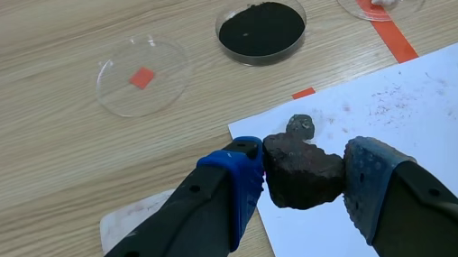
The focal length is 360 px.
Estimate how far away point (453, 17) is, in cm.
33.8
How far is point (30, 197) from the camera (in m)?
0.289
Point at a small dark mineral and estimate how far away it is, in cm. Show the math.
Location: (300, 123)
Edges: (289, 120), (314, 131)
Apparent span = √((314 - 289)² + (131 - 120)²) = 27 px
True span ≈ 2.2 cm
Depth = focal length × true span / apparent span = 360 × 2.2 / 27 = 29.3 cm
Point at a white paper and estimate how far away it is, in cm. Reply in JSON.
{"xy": [448, 166], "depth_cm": 27.0}
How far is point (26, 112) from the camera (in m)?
0.331
